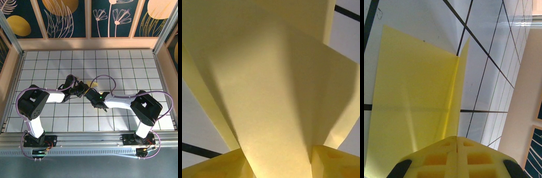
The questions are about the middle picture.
1. Can you tell me how I should move the hand, sideways, vertically and forward or back, to get to the paper at (267, 60), in millimetres? A rough figure will do.
Left: 6 mm / up: 41 mm / forward: 17 mm
